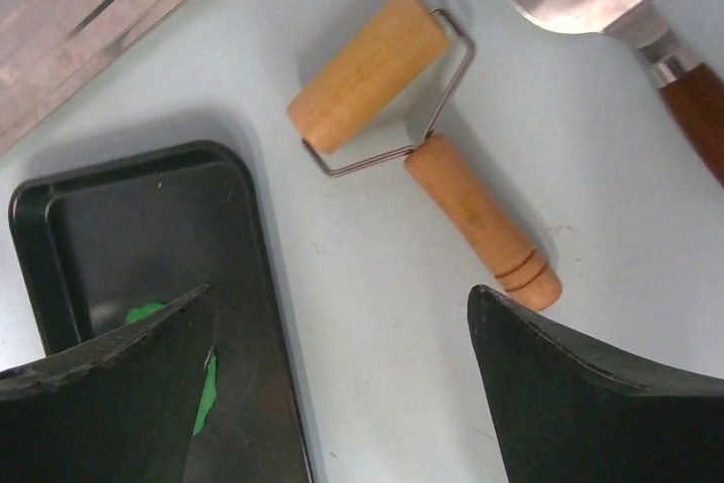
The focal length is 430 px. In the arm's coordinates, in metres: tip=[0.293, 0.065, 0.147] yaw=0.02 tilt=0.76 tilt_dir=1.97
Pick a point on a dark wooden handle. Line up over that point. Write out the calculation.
Dark wooden handle: at (708, 121)
Where the gripper would land: (417, 230)
Gap right in the image ≈ 0.142 m
Gap up in the image ≈ 0.063 m
Image right, in the arm's axes = (cos(yaw), sin(yaw)) = (cos(0.02), sin(0.02)) = (1.000, 0.020)
Image up, in the arm's axes = (-sin(yaw), cos(yaw)) = (-0.020, 1.000)
Move = gap right · image right + gap up · image up = 0.142 · (1.000, 0.020) + 0.063 · (-0.020, 1.000) = (0.141, 0.066) m
Goal = tip + move = (0.293, 0.065) + (0.141, 0.066) = (0.434, 0.131) m
Length of the move = √(0.141² + 0.066²) = 0.156 m
Lined up to begin with (within 0.02 m)? 0.156 ≥ 0.02, so no
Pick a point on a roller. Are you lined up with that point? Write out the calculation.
Roller: at (368, 74)
Where the gripper would land: (417, 230)
Gap right in the image ≈ -0.021 m
Gap up in the image ≈ 0.090 m
Image right, in the arm's axes = (cos(yaw), sin(yaw)) = (cos(0.02), sin(0.02)) = (1.000, 0.020)
Image up, in the arm's axes = (-sin(yaw), cos(yaw)) = (-0.020, 1.000)
Move = gap right · image right + gap up · image up = -0.021 · (1.000, 0.020) + 0.090 · (-0.020, 1.000) = (-0.023, 0.090) m
Goal = tip + move = (0.293, 0.065) + (-0.023, 0.090) = (0.270, 0.155) m
Length of the move = √((-0.023)² + 0.090²) = 0.093 m
Lined up (within 0.02 m)? 0.093 ≥ 0.02, so no
